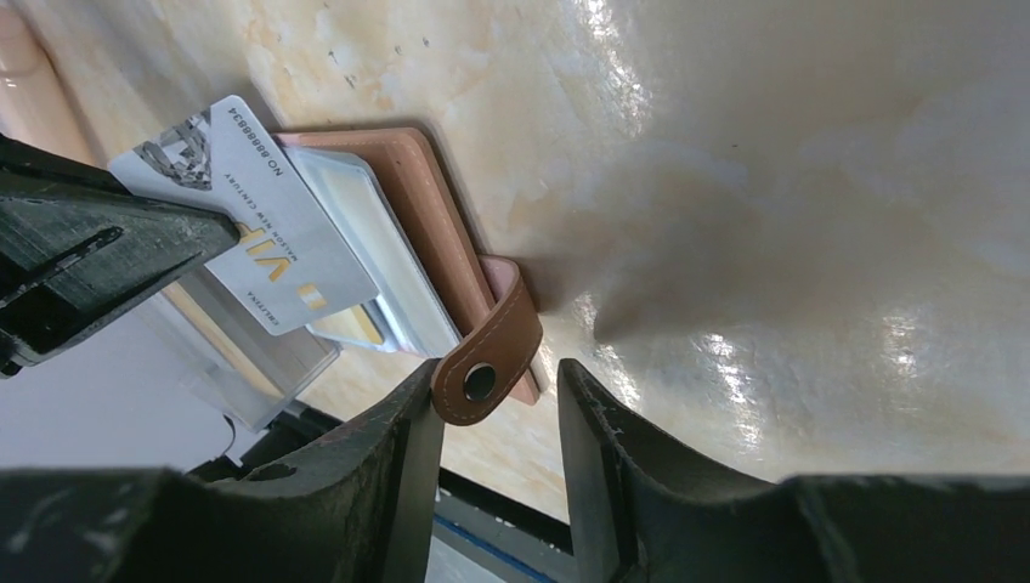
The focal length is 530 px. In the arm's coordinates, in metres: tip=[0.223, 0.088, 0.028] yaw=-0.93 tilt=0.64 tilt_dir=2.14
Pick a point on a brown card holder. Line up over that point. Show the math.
Brown card holder: pixel (477, 282)
Where the gripper would land: (538, 327)
Offset right in the image: about -0.017 m
Offset up in the image: about 0.016 m
Image right, in the arm's axes = (cos(yaw), sin(yaw)) = (cos(-0.93), sin(-0.93)) = (0.598, -0.802)
Image up, in the arm's axes = (-sin(yaw), cos(yaw)) = (0.802, 0.598)
Move = offset right * image right + offset up * image up = -0.017 * (0.598, -0.802) + 0.016 * (0.802, 0.598) = (0.003, 0.023) m
Goal = tip + move = (0.223, 0.088) + (0.003, 0.023) = (0.226, 0.111) m
Length of the move = sqrt(0.003^2 + 0.023^2) = 0.023 m
Lined up already (within 0.02 m)? 0.023 >= 0.02, so no
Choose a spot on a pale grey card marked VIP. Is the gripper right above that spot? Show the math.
Pale grey card marked VIP: pixel (213, 164)
Where the gripper would land: (538, 327)
Offset right in the image: about -0.117 m
Offset up in the image: about 0.024 m
Image right, in the arm's axes = (cos(yaw), sin(yaw)) = (cos(-0.93), sin(-0.93)) = (0.598, -0.802)
Image up, in the arm's axes = (-sin(yaw), cos(yaw)) = (0.802, 0.598)
Move = offset right * image right + offset up * image up = -0.117 * (0.598, -0.802) + 0.024 * (0.802, 0.598) = (-0.051, 0.108) m
Goal = tip + move = (0.223, 0.088) + (-0.051, 0.108) = (0.172, 0.196) m
Length of the move = sqrt((-0.051)^2 + 0.108^2) = 0.119 m
Lined up (within 0.02 m)? 0.119 >= 0.02, so no
